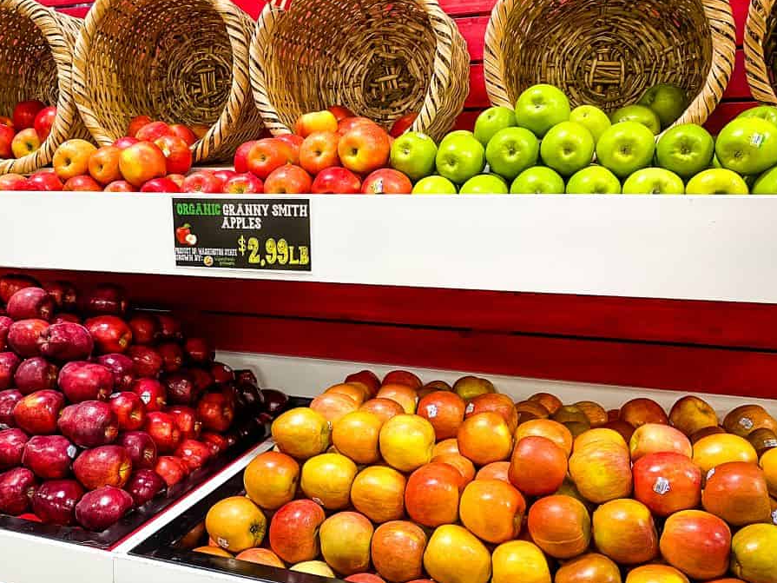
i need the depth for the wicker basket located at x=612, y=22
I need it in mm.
approximately 1529 millimeters
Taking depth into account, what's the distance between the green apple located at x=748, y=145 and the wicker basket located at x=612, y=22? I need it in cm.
approximately 38 centimeters
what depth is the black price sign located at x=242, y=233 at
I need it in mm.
approximately 1344 millimeters
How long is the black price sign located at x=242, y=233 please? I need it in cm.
approximately 17 centimeters
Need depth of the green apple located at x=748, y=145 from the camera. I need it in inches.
approximately 48 inches
